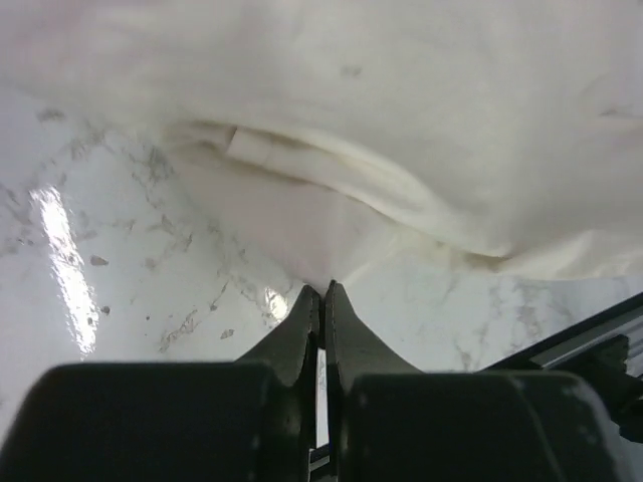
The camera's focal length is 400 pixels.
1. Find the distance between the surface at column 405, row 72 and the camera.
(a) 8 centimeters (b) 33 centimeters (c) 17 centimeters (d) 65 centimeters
b
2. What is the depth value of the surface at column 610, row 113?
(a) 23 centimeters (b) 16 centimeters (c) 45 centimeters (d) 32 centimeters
c
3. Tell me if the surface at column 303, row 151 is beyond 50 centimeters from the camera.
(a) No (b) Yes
a
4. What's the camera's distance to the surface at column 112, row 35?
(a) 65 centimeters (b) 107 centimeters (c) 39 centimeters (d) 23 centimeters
d
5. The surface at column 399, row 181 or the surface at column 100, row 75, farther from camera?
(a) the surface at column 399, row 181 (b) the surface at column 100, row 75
a
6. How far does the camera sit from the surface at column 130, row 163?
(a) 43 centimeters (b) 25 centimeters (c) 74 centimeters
b
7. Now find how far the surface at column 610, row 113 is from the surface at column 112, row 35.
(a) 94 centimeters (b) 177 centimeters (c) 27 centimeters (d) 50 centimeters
d
